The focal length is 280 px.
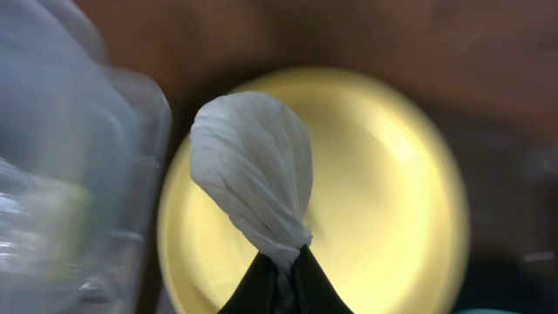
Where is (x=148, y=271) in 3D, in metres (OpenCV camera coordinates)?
(-0.078, 0.067, 0.165)

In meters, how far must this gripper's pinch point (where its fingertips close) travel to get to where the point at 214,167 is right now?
0.039

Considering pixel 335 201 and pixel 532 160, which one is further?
pixel 532 160

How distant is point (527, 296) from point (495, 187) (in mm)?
82

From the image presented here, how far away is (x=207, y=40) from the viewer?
18.9 cm

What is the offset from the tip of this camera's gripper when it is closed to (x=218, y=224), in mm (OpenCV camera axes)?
(-37, 7, 77)

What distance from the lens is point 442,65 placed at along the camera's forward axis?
21.7 centimetres

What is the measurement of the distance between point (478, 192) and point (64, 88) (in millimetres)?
288

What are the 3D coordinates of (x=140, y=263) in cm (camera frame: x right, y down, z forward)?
(-8.1, 6.1, 16.2)

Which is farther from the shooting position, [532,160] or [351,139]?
[532,160]

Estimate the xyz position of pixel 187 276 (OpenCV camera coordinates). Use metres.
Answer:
(-0.053, 0.068, 0.161)

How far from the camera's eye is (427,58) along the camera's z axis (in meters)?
0.215

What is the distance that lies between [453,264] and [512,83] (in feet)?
0.513

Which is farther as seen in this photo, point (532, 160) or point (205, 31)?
point (532, 160)

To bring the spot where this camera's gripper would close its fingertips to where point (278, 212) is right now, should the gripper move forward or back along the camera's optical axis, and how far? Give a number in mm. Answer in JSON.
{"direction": "back", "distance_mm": 19}

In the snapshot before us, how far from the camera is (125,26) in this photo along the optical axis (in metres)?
0.180

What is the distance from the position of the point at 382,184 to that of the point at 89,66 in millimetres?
202

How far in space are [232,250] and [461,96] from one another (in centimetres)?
20.2

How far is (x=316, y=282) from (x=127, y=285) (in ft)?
0.465

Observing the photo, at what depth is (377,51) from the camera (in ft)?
0.686

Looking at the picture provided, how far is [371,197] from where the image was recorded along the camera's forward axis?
0.192 meters

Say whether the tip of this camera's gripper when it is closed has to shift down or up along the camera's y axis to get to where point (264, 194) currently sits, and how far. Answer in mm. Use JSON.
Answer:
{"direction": "up", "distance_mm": 24}

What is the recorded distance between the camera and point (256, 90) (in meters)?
0.177

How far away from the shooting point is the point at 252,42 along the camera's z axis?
7.63 inches

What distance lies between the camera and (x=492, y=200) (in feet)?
0.691
